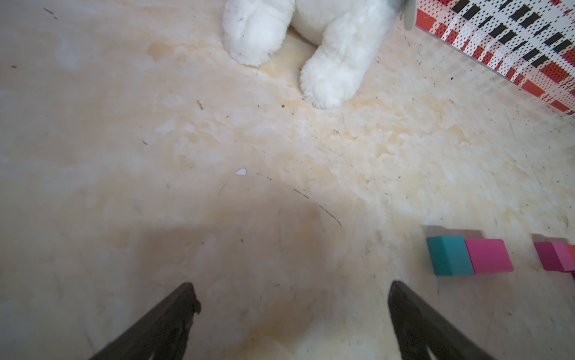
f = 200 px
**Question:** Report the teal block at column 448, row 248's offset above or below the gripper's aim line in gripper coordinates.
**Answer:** 3.9 cm down

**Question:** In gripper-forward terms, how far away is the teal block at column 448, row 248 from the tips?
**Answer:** approx. 6.6 cm

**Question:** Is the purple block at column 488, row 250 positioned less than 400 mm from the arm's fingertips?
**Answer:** yes

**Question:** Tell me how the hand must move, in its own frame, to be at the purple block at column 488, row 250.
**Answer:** 18.5 cm right, 5.4 cm down and 7.7 cm forward

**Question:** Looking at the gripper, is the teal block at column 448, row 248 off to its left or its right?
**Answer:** right

